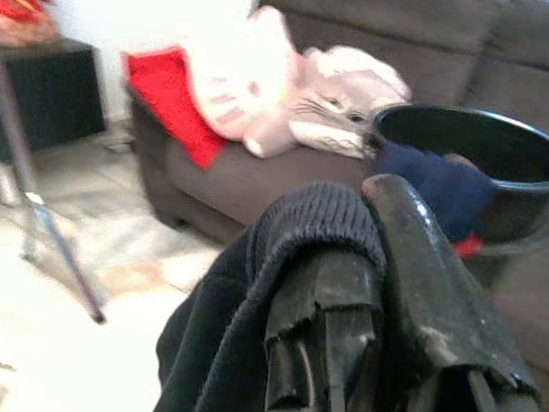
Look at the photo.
(1) How far does the camera sit from point x=154, y=277?
A) 130.1 centimetres B) 74.3 centimetres
Solution: A)
(2) Which one is farther, camera-wise: point x=28, y=384 or point x=268, y=276?
A) point x=268, y=276 B) point x=28, y=384
Solution: B)
(3) Check which of point x=235, y=84 and point x=292, y=271 is farther from the camera.
A) point x=235, y=84 B) point x=292, y=271
Solution: A)
(4) Now find how far point x=212, y=166 is from point x=235, y=84.
A) 23.7 centimetres B) 5.3 centimetres C) 11.2 centimetres
Solution: A)
(5) Compute the norm of the vector from point x=404, y=268 to point x=268, y=276.
A) 4.1 centimetres B) 2.1 centimetres
Solution: B)
